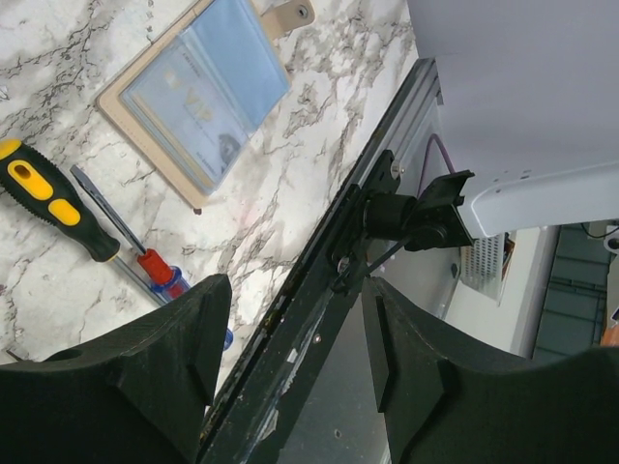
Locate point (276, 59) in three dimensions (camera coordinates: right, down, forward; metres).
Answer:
(-0.033, -0.161, 0.342)

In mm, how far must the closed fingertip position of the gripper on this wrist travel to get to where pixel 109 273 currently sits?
166

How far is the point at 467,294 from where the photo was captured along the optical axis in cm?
110.8

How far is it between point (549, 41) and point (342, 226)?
403 millimetres

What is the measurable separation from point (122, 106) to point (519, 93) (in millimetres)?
608

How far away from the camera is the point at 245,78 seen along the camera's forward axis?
309mm

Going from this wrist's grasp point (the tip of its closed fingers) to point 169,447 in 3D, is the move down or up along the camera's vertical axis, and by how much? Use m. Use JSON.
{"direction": "down", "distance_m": 0.029}

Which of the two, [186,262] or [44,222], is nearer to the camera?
[44,222]

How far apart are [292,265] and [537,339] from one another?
225.7 centimetres

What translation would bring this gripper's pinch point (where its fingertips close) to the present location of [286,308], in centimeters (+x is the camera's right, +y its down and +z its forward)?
(-2.2, 6.2, 27.6)

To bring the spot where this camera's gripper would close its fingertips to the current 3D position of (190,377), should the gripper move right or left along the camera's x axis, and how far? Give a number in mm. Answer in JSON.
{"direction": "left", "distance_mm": 26}

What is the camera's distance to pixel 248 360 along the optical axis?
0.384 metres

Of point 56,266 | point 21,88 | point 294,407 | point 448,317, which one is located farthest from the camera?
point 448,317

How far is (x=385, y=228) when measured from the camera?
0.492 meters

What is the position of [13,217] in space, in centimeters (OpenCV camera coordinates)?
(-16.4, -1.1, 20.5)

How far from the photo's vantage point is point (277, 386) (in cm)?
42.8

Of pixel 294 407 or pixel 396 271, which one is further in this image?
pixel 396 271

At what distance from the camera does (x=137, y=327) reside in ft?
0.298

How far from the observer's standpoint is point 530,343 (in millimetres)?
2184

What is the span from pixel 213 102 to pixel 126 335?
0.240 metres

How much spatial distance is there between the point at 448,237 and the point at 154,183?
32.4 centimetres

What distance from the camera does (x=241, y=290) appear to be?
35.9 centimetres

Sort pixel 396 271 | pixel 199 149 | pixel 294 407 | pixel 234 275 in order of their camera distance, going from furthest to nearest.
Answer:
pixel 396 271 > pixel 294 407 > pixel 234 275 > pixel 199 149

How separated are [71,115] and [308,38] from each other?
0.806 feet

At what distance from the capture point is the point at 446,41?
59.6 cm

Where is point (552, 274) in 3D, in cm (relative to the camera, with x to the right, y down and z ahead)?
(147.7, 23.0, 231.2)

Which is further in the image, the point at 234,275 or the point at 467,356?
the point at 234,275
